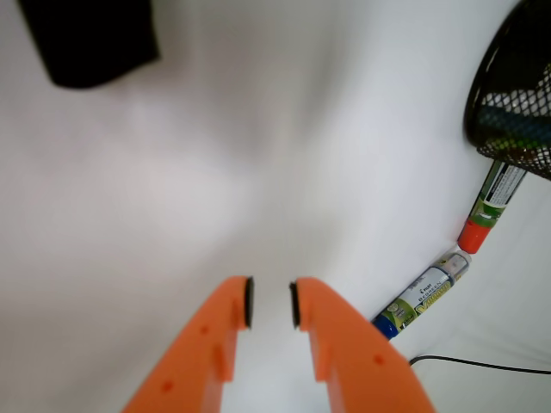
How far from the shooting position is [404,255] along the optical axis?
215 mm

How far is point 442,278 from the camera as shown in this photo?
0.243 meters

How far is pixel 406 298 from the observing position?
239 millimetres

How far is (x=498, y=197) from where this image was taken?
0.217 metres

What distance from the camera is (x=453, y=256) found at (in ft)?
0.835

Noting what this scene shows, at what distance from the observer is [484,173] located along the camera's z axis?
0.216m

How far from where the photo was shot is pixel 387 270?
0.213 metres

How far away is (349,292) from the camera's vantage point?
0.659ft
